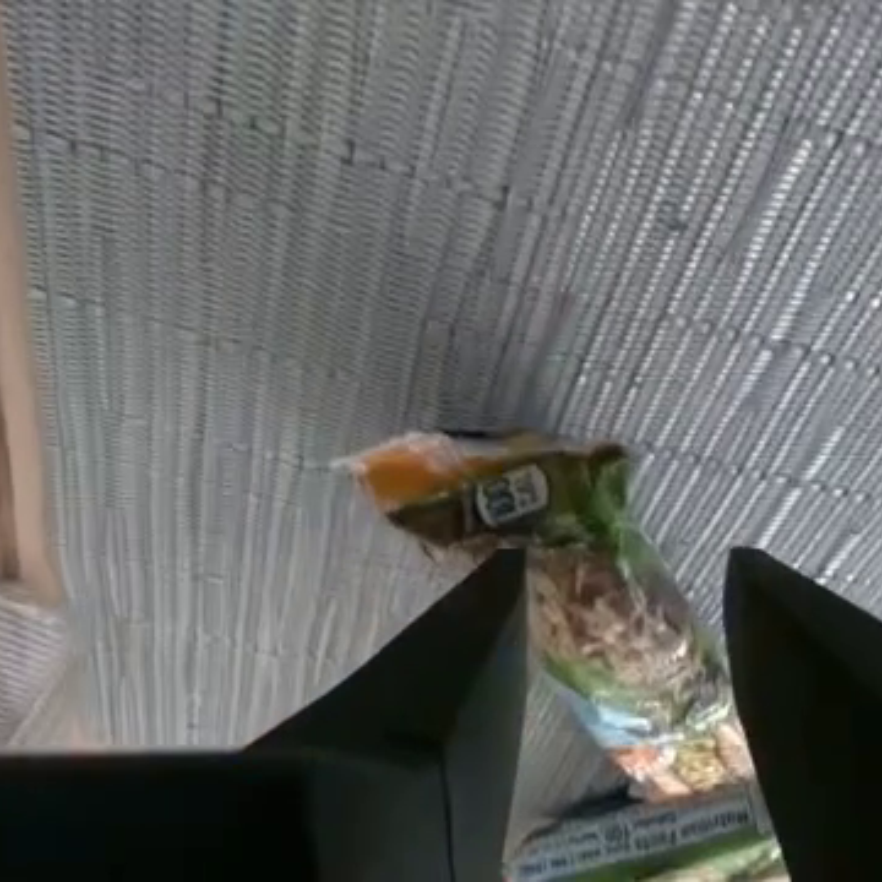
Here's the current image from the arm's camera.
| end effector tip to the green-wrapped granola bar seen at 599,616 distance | 0.02 m |
